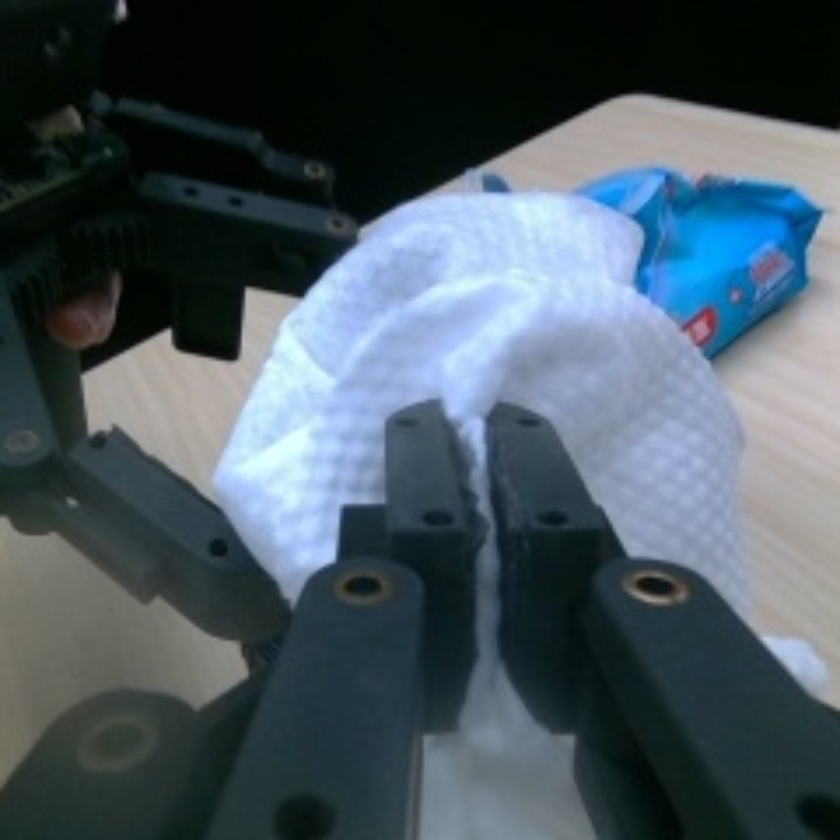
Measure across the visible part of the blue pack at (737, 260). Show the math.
Actual size ≈ 8.1 cm
Endpoints: (672, 172), (774, 310)
Apparent size = √((774 - 672)² + (310 - 172)²) = 172 px
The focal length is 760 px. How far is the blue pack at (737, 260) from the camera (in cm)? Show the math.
Depth = focal length × actual size / apparent size = 760 × 8.1 / 172 = 35.8 cm
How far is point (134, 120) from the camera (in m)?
0.174
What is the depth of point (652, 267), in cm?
34.0
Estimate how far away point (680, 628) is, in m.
0.064
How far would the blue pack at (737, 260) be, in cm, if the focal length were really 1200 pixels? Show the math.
Depth = focal length × actual size / apparent size = 1200 × 8.1 / 172 = 56.5 cm
